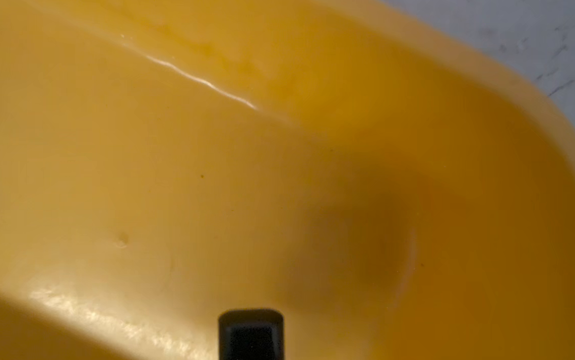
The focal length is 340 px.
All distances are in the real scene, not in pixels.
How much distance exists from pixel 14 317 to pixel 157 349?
5.8cm

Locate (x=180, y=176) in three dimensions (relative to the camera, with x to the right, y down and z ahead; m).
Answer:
(-0.042, -0.001, 0.130)

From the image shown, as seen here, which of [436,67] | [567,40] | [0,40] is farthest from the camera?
[567,40]

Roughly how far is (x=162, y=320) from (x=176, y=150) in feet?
0.21

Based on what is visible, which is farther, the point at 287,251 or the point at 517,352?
the point at 287,251

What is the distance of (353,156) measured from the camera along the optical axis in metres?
0.14

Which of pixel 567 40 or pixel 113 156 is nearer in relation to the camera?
pixel 113 156

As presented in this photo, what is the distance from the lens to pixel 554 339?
0.09 metres

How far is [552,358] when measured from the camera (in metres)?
0.09

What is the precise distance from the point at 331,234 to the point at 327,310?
0.03 meters

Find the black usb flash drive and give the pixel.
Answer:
(250, 344)

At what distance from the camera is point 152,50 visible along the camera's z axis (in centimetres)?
12.8

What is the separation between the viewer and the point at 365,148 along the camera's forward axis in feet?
0.44

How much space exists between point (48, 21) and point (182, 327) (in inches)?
4.83

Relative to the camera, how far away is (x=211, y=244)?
0.13 metres

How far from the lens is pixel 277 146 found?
13.5 centimetres

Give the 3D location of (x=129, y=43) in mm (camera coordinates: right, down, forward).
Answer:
(-61, -48, 128)

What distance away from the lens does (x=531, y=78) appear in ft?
0.50
